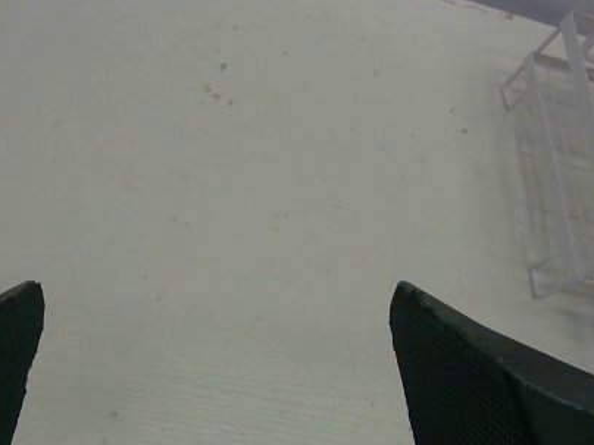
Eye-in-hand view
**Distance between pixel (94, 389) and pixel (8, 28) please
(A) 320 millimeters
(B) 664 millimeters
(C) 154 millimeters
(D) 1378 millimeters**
A

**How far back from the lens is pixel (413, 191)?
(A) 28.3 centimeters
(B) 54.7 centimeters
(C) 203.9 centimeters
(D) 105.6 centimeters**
B

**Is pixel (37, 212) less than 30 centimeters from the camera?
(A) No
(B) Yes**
A

